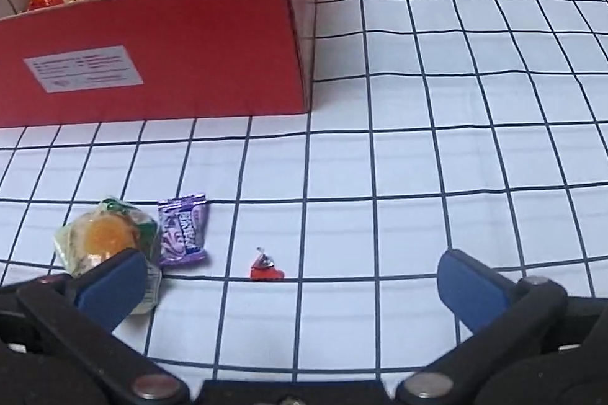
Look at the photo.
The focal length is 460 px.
> If this picture were projected onto a screen, which side would the red cardboard box at (154, 51) be on for the audience in front: left or right? Answer in JSON.
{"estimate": "left"}
> Would panning the wrist camera slightly left bring the purple wrapped candy at (180, 231) nearer the image centre? Answer in JSON.
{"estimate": "yes"}
